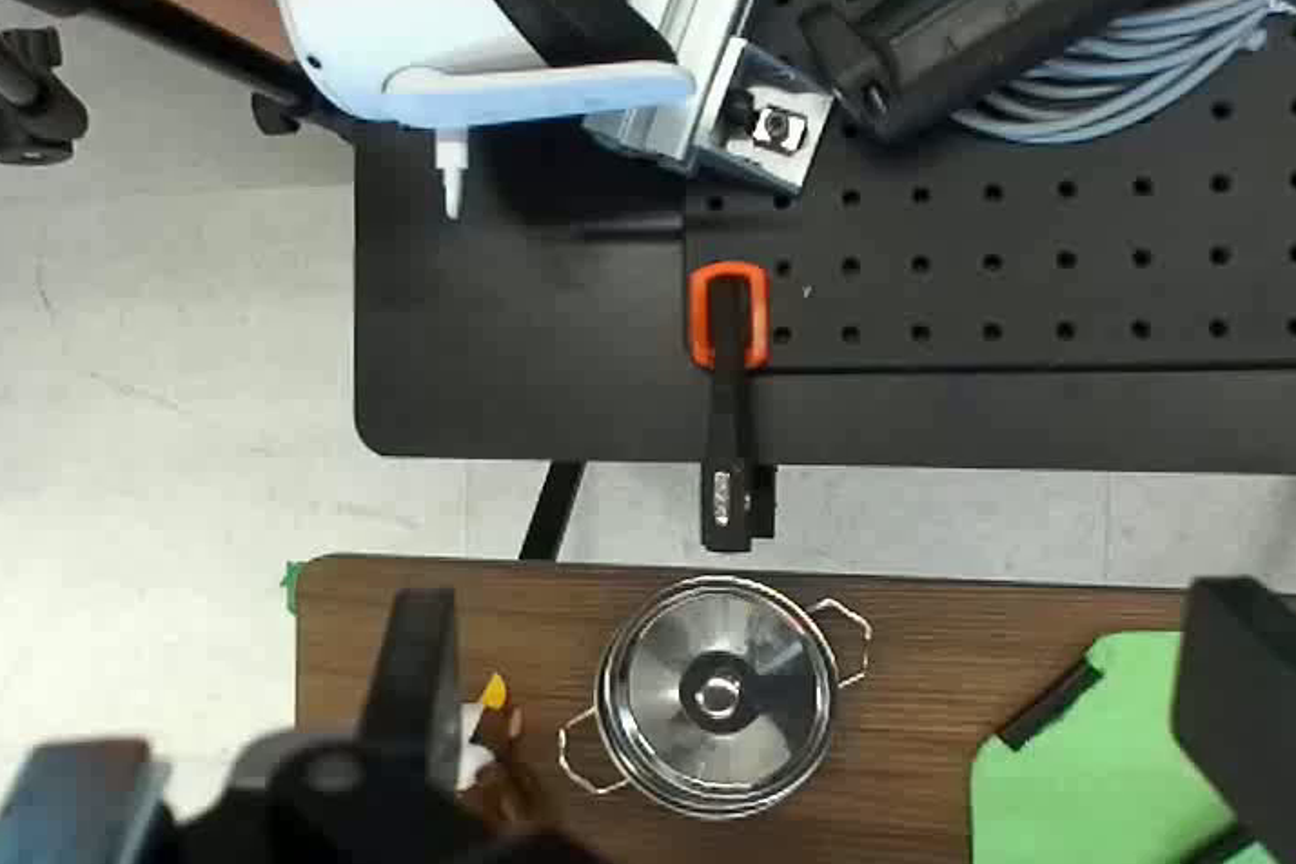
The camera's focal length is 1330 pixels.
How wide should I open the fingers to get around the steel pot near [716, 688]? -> Roughly 9.9cm.
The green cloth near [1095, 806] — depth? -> About 55.9cm from the camera.
